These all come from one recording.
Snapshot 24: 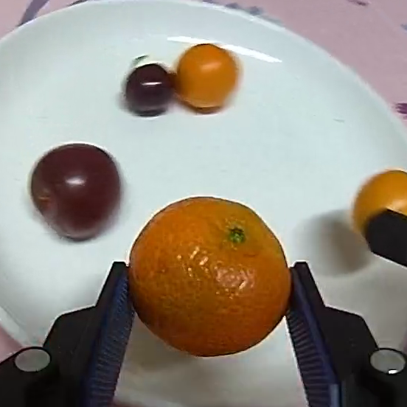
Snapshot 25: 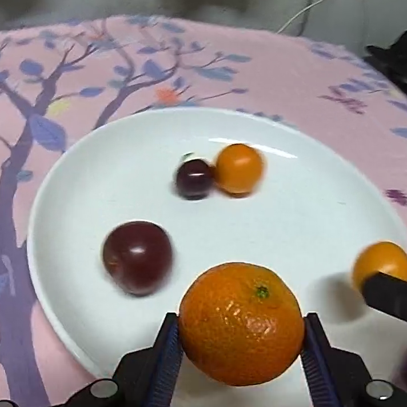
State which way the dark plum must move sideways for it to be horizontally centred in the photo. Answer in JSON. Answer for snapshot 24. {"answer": "right"}
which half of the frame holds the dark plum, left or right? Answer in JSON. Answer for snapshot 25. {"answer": "left"}
